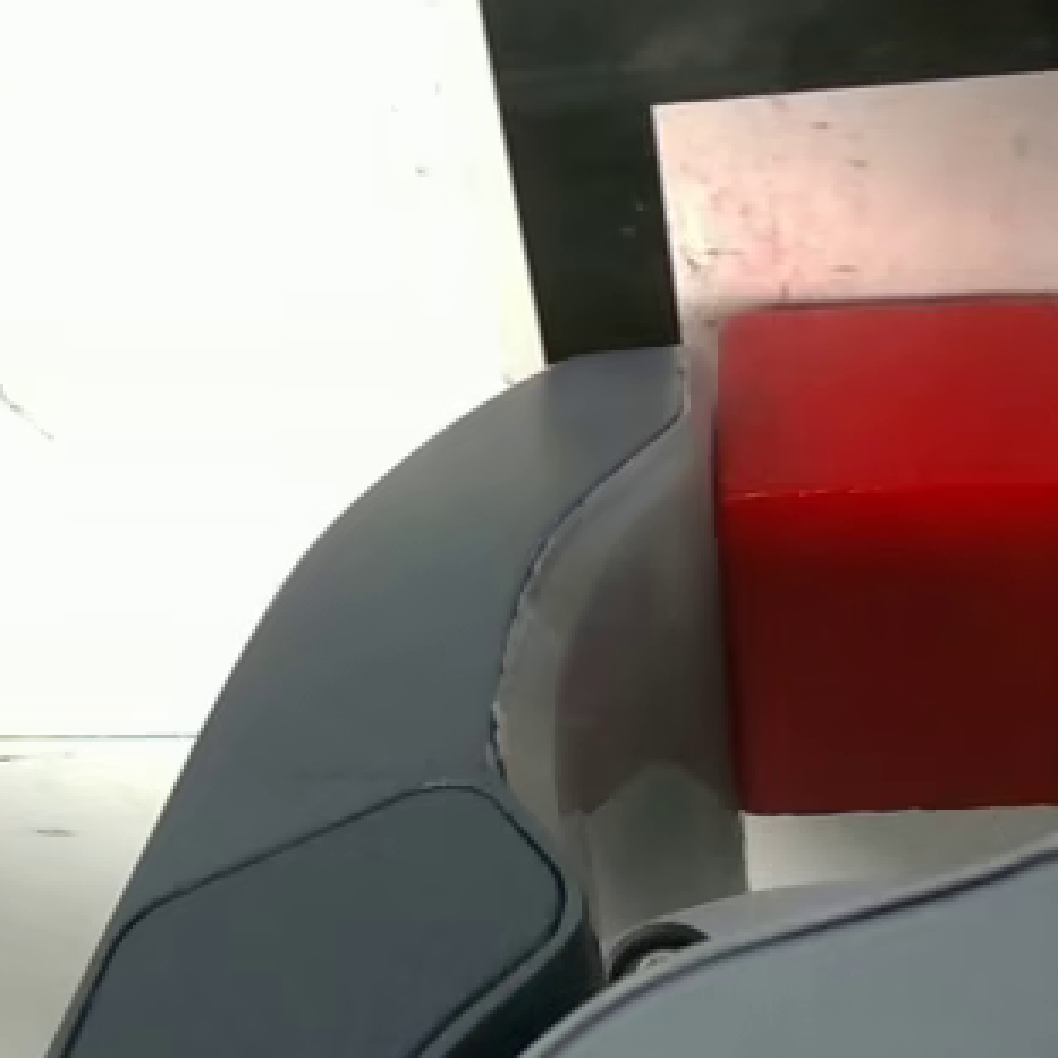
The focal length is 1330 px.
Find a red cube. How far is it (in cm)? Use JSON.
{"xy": [927, 457], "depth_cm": 12.2}
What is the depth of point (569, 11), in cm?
14.9
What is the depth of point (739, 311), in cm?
16.5
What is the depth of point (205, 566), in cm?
19.3
